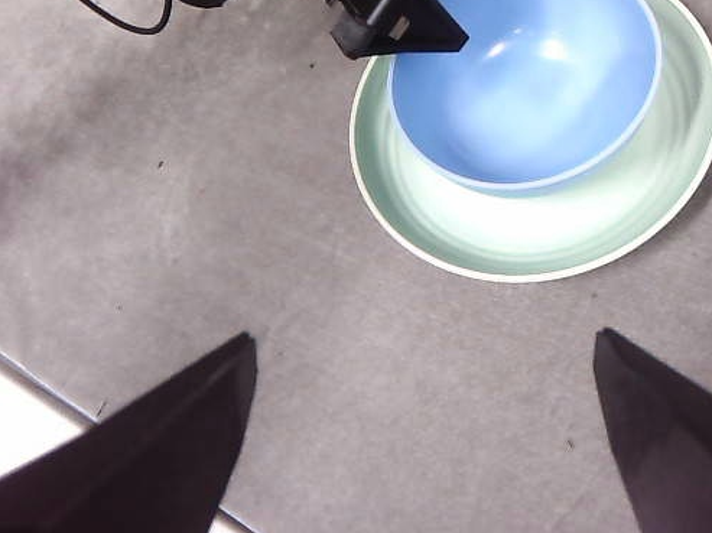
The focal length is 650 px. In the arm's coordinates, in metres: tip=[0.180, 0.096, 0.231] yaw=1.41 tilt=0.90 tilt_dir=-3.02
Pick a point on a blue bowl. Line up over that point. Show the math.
Blue bowl: pixel (549, 88)
Going straight down, the gripper lands at: (571, 464)
Offset right in the image ≈ 0.009 m, after correcting for the viewing angle (in raw pixels, the point is left of the landing spot)
Offset up in the image ≈ 0.202 m
Image right, in the arm's axes = (cos(yaw), sin(yaw)) = (cos(1.41), sin(1.41)) = (0.160, 0.987)
Image up, in the arm's axes = (-sin(yaw), cos(yaw)) = (-0.987, 0.160)
Move = offset right × image right + offset up × image up = 0.009 × (0.160, 0.987) + 0.202 × (-0.987, 0.160) = (-0.198, 0.041) m
Goal = tip + move = (0.180, 0.096) + (-0.198, 0.041) = (-0.018, 0.137) m
Distance to move = √((-0.198)² + 0.041²) = 0.202 m
Lined up to begin with (within 0.02 m)? 0.202 ≥ 0.02, so no
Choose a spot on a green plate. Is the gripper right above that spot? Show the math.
Green plate: pixel (572, 230)
Going straight down, the gripper lands at: (571, 464)
Offset right in the image ≈ 0.013 m
Offset up in the image ≈ 0.112 m
Image right, in the arm's axes = (cos(yaw), sin(yaw)) = (cos(1.41), sin(1.41)) = (0.160, 0.987)
Image up, in the arm's axes = (-sin(yaw), cos(yaw)) = (-0.987, 0.160)
Move = offset right × image right + offset up × image up = 0.013 × (0.160, 0.987) + 0.112 × (-0.987, 0.160) = (-0.108, 0.031) m
Goal = tip + move = (0.180, 0.096) + (-0.108, 0.031) = (0.072, 0.127) m
Distance to move = √((-0.108)² + 0.031²) = 0.112 m
Lined up (within 0.02 m)? 0.112 ≥ 0.02, so no
